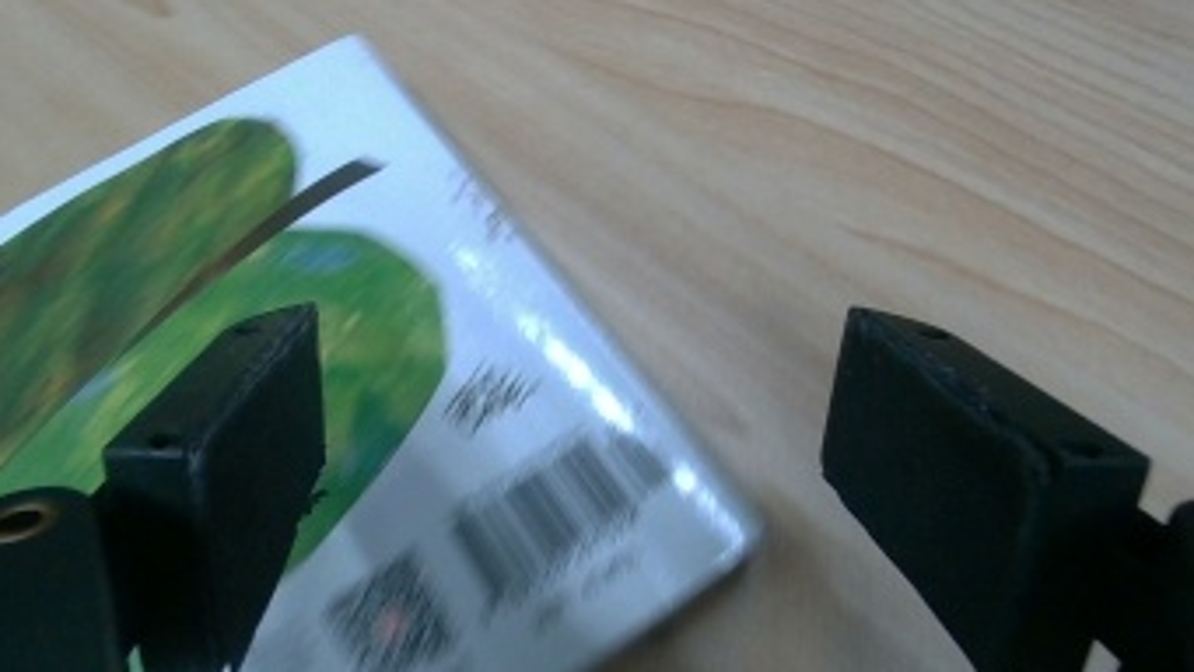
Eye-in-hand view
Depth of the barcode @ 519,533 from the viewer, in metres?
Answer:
about 0.122 m
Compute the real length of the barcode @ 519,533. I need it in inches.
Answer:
about 1.3 in
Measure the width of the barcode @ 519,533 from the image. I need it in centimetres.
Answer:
about 1.5 cm
